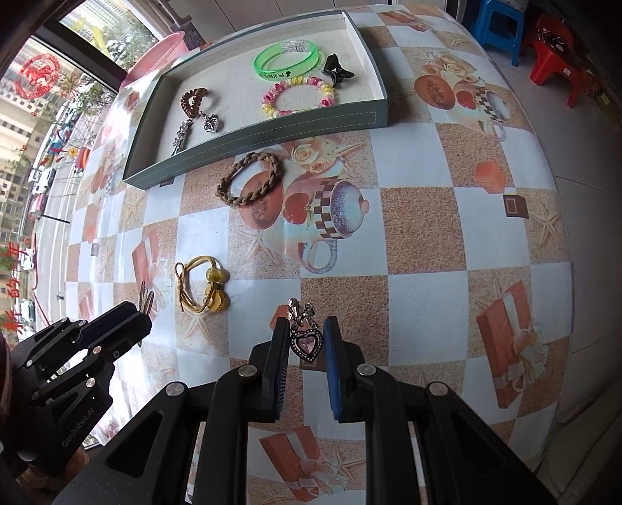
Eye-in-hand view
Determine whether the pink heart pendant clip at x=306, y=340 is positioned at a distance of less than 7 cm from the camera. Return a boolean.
False
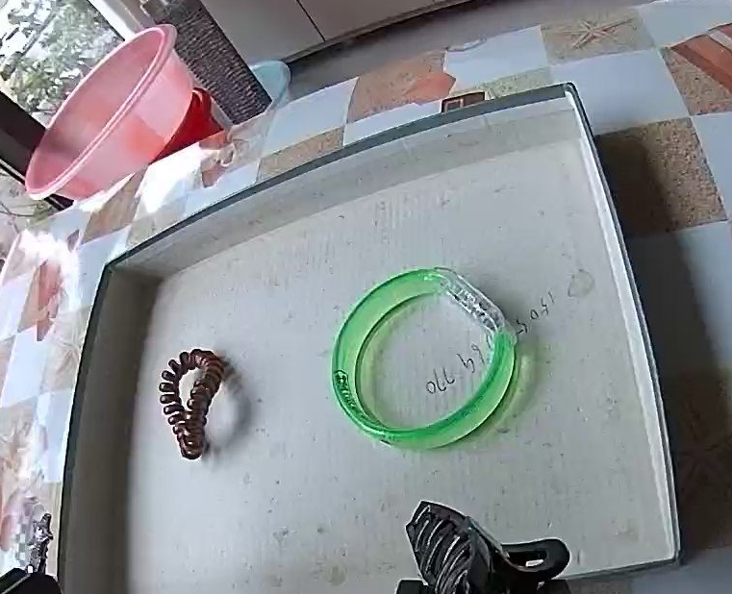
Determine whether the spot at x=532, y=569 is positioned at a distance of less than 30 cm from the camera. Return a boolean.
True
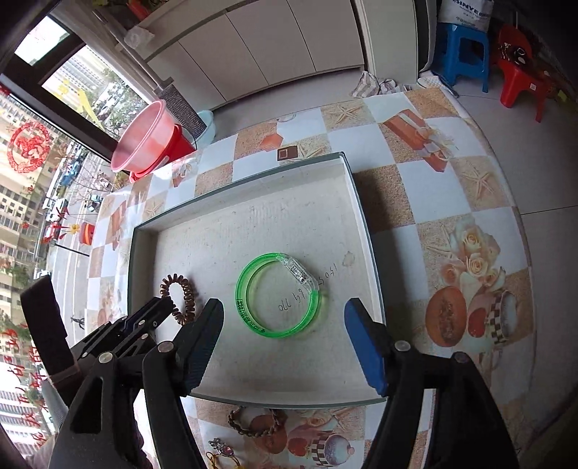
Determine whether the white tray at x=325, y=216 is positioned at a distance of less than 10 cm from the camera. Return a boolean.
False
